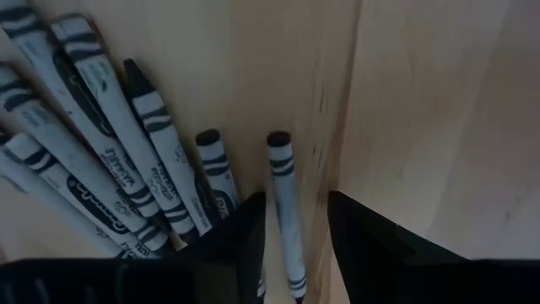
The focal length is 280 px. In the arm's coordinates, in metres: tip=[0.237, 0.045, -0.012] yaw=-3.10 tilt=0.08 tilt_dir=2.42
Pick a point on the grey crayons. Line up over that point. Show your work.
Grey crayons: at (101, 152)
Where the gripper would land: (299, 200)
Error right in the picture ≈ -0.067 m
Error up in the picture ≈ 0.026 m
Picture right, in the arm's axes = (cos(yaw), sin(yaw)) = (cos(-3.10), sin(-3.10)) = (-0.999, -0.042)
Picture up, in the arm's axes = (-sin(yaw), cos(yaw)) = (0.042, -0.999)
Move = error right × picture right + error up × picture up = -0.067 × (-0.999, -0.042) + 0.026 × (0.042, -0.999) = (0.068, -0.023) m
New position = tip + move = (0.237, 0.045) + (0.068, -0.023) = (0.305, 0.022) m
Length of the move = √(0.068² + (-0.023)²) = 0.072 m
Lined up before the move (within 0.02 m)? 0.072 ≥ 0.02, so no
